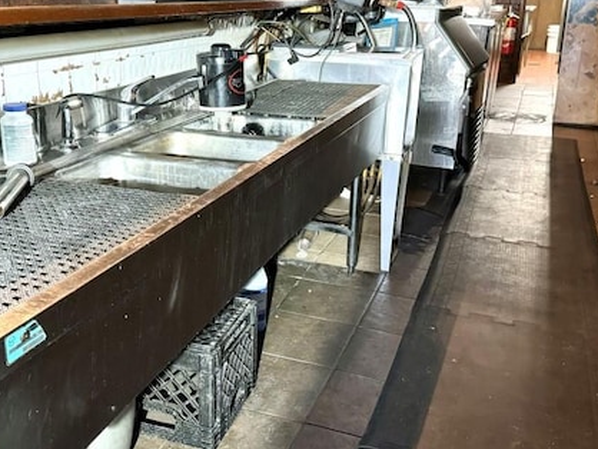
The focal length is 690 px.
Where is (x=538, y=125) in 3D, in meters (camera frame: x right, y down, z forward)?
(2.48, -1.03, 7.29)

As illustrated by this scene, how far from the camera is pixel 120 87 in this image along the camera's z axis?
225 centimetres

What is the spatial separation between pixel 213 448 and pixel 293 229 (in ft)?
2.37

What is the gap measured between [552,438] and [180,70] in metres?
1.83

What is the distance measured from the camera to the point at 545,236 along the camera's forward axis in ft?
13.4

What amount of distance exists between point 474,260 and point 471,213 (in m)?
0.84

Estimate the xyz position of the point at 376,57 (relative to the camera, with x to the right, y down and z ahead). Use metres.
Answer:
(0.36, -0.78, 3.26)

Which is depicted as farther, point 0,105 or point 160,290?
point 0,105

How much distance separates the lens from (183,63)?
8.62 ft

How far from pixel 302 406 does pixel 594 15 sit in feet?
19.2

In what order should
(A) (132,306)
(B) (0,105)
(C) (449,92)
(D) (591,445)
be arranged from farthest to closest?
(C) (449,92), (D) (591,445), (B) (0,105), (A) (132,306)

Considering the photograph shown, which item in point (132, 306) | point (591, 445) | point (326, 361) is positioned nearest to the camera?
point (132, 306)

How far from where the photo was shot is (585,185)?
5137 millimetres

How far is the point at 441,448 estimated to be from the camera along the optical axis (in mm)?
2186

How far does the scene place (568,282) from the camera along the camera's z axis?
3.47m

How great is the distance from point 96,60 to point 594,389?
6.79 feet

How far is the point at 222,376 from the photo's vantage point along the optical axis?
2076 mm

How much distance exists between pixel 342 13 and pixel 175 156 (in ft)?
5.42

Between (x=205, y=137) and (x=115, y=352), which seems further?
(x=205, y=137)

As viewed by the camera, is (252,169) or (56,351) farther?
(252,169)

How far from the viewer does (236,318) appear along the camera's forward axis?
2.17 meters

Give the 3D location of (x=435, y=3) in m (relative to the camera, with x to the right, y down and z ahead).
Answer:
(0.87, -1.41, 4.43)

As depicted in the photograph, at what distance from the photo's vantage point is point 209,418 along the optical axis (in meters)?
2.06
